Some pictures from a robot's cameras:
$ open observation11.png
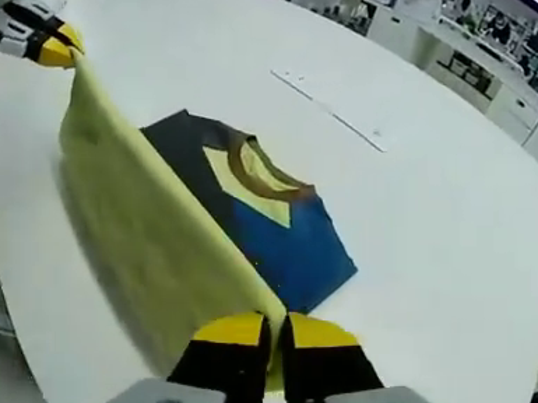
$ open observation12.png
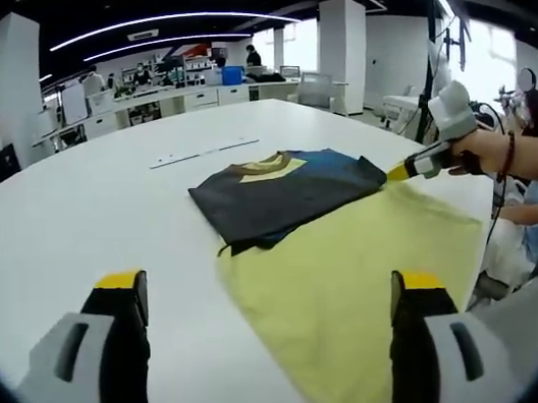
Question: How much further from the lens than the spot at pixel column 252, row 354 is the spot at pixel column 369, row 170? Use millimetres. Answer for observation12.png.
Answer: about 235 millimeters

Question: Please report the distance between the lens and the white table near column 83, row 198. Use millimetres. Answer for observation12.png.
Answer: about 337 millimeters

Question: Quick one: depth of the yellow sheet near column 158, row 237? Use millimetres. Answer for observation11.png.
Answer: about 184 millimeters

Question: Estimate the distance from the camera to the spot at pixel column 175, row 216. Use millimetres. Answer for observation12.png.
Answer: about 303 millimeters

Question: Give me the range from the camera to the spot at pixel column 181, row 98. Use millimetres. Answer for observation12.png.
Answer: about 2087 millimeters

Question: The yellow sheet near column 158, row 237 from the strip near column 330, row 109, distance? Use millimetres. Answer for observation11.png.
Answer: about 445 millimeters

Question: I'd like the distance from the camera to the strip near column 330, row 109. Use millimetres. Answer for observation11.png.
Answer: about 535 millimeters

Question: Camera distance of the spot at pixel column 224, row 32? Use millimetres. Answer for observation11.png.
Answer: about 698 millimeters

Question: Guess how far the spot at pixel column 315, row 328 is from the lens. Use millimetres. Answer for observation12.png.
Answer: about 168 millimeters

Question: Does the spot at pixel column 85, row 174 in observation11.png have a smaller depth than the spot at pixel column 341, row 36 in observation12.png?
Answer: yes

